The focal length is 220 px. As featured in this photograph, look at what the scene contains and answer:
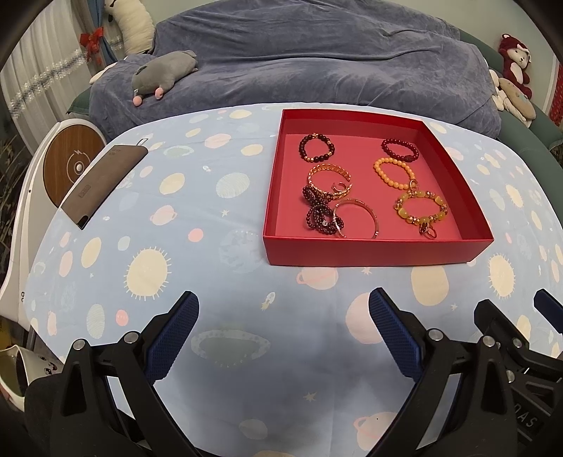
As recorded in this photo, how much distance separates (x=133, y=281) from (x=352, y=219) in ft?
0.867

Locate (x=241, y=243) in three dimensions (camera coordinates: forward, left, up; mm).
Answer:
(228, 43, -16)

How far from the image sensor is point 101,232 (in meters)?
0.254

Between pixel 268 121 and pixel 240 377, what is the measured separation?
0.404m

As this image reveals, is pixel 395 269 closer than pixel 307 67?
Yes

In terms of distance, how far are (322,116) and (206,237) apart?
9.91 inches

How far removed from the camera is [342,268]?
0.661ft

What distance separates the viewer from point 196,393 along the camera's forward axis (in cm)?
14.2

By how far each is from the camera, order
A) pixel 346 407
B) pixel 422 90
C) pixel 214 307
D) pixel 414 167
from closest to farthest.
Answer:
1. pixel 346 407
2. pixel 214 307
3. pixel 414 167
4. pixel 422 90

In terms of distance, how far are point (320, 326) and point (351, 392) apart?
68 millimetres

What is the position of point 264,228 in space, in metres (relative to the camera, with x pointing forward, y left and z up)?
(0.171, 0.014, 0.000)

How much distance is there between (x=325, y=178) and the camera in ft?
0.894

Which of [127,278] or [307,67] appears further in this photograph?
[307,67]

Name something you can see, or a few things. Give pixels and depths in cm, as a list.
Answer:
- planet-print tablecloth (197,218): 25.3 cm
- red tray (372,251): 17.4 cm

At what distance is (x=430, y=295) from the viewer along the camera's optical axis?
176 millimetres

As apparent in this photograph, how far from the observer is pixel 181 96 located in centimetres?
75.8

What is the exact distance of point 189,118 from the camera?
1.431 feet

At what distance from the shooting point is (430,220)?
218mm
